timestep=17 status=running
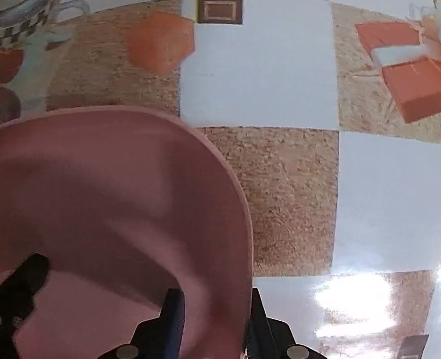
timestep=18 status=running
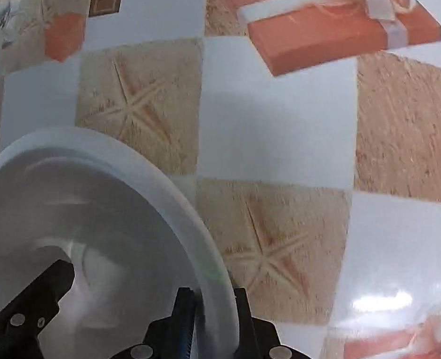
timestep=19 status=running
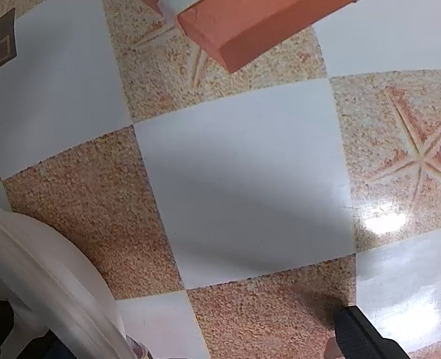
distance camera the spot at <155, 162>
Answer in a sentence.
The scene depth at the spot at <155, 162> is 10.8 cm.
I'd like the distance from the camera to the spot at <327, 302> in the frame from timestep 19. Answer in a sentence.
From the look of it, the spot at <327, 302> in the frame from timestep 19 is 11.6 cm from the camera.
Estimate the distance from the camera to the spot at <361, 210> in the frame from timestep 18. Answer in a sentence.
Along the camera's viewing axis, the spot at <361, 210> in the frame from timestep 18 is 12.3 cm out.
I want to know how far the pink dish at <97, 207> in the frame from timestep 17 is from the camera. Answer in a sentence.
The scene depth at the pink dish at <97, 207> in the frame from timestep 17 is 12.7 cm.
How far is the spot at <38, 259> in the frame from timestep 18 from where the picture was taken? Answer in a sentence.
Along the camera's viewing axis, the spot at <38, 259> in the frame from timestep 18 is 13.4 cm out.
